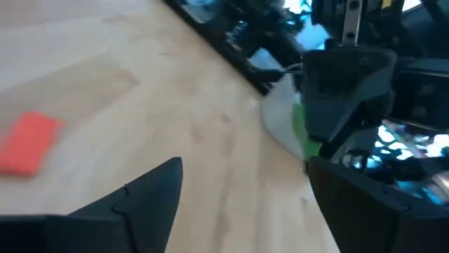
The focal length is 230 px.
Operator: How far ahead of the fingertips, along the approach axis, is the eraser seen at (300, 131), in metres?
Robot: 0.041 metres ahead.
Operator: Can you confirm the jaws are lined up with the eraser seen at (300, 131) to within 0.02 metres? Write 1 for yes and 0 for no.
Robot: 0
